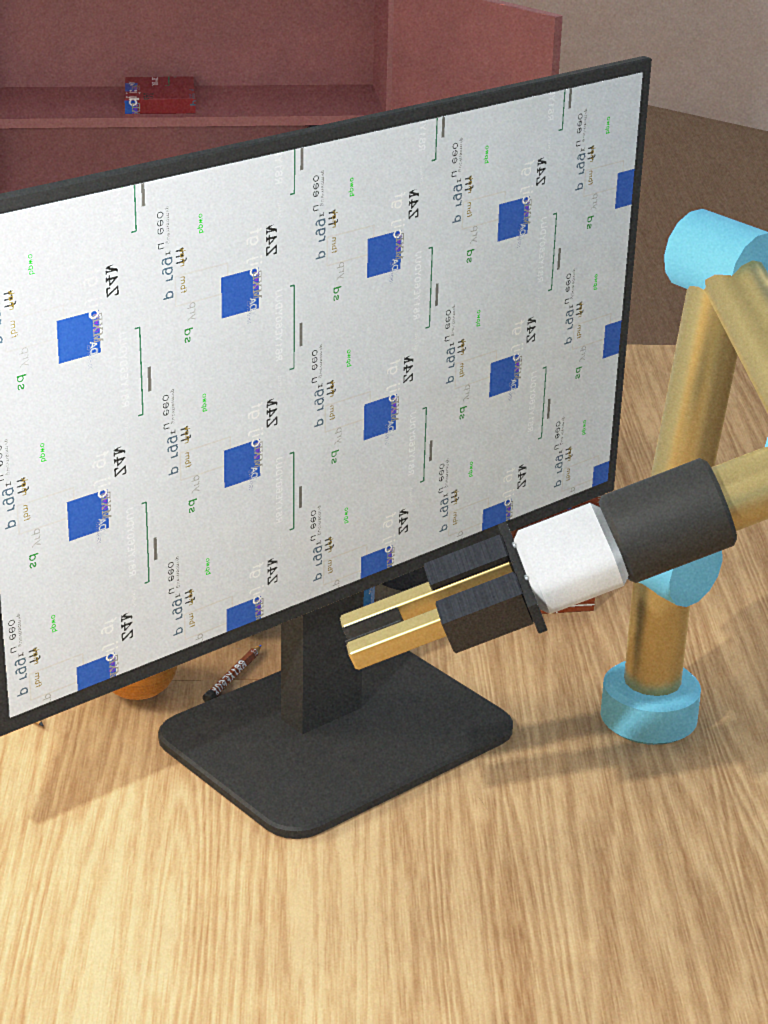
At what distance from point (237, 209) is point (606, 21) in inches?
172.60

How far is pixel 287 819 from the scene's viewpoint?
51.21 inches

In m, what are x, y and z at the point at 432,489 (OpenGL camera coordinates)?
(0.034, 0.016, -1.371)

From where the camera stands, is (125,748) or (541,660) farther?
(541,660)

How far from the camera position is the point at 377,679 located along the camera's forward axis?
145.8 cm

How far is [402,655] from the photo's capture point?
58.64 inches

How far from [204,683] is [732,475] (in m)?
0.484

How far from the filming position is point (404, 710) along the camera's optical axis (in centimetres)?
142.2

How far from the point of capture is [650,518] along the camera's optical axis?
115.3cm

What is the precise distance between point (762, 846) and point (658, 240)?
3.177 meters

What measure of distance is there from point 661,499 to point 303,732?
14.34 inches

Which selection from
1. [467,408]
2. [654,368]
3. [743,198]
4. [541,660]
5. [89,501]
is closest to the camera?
[89,501]

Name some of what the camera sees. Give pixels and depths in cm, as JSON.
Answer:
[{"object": "pencil", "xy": [232, 674], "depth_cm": 146.5}]

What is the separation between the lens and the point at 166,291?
114.9 cm

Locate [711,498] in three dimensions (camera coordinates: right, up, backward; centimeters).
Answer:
(19.4, 0.8, -115.0)

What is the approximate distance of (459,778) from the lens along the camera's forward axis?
53.72 inches

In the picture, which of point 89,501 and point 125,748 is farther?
point 125,748

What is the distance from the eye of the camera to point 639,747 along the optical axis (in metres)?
1.404
